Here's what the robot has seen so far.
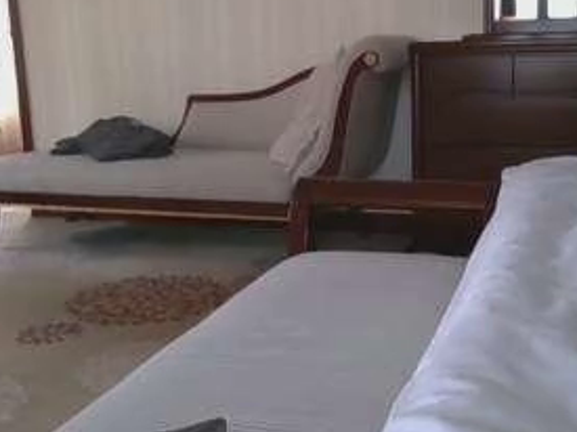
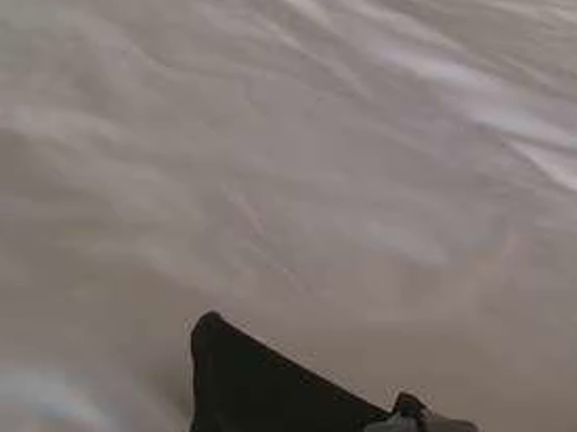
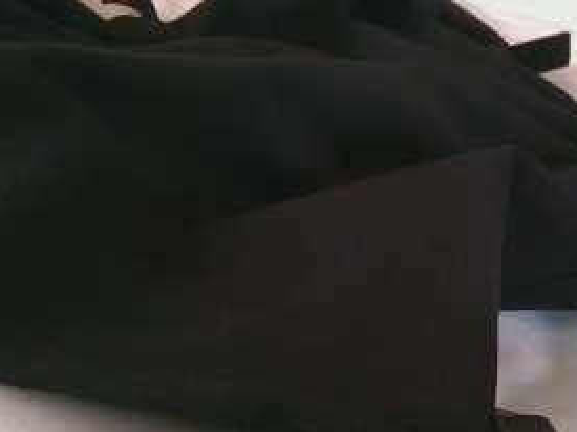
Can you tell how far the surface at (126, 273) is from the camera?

0.23 m.

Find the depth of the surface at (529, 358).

0.27 m.

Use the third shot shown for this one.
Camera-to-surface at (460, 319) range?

0.24 m.

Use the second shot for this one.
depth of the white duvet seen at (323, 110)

0.50 m.

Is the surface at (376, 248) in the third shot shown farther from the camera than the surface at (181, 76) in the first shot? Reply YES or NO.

NO.

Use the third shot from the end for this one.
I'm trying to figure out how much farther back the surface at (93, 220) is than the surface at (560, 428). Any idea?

3.49 m.

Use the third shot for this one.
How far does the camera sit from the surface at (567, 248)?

0.29 m.

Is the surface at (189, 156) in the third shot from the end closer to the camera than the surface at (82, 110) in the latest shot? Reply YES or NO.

NO.

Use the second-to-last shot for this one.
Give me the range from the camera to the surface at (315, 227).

0.39 m.

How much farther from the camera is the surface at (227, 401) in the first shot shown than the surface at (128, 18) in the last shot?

0.63 m.

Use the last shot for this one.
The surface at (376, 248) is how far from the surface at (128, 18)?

0.23 m.

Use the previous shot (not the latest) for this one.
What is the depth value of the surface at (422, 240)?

0.40 m.

